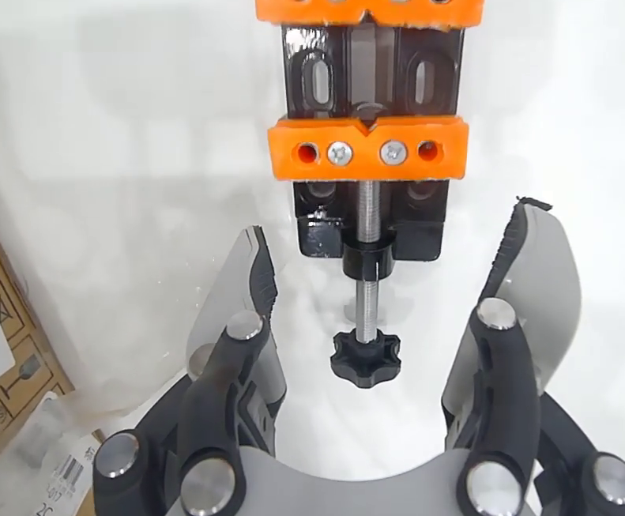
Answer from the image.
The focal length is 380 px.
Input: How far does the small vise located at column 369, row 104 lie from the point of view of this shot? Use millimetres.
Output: 113 millimetres
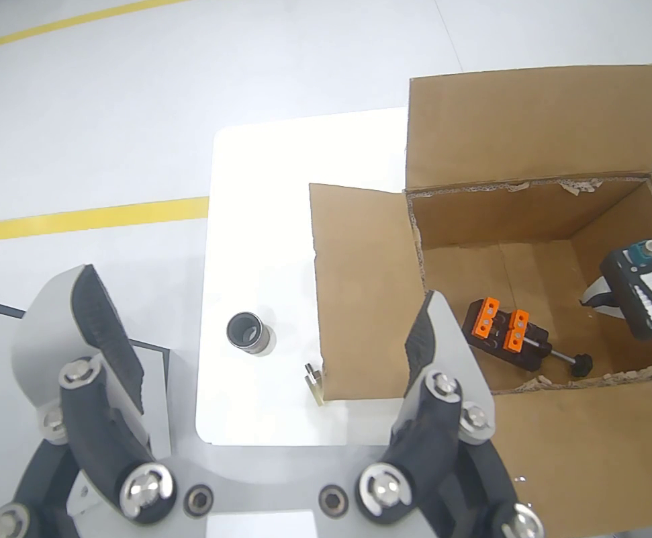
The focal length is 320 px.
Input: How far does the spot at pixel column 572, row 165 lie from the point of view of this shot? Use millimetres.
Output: 415 millimetres
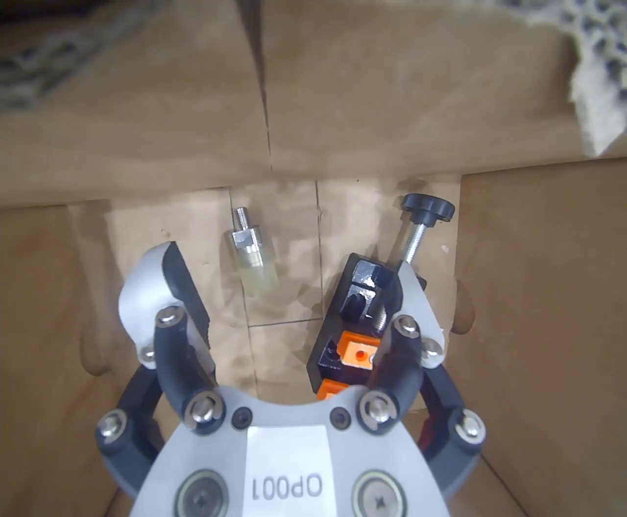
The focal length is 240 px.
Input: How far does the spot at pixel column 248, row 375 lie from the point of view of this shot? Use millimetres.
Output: 198 millimetres
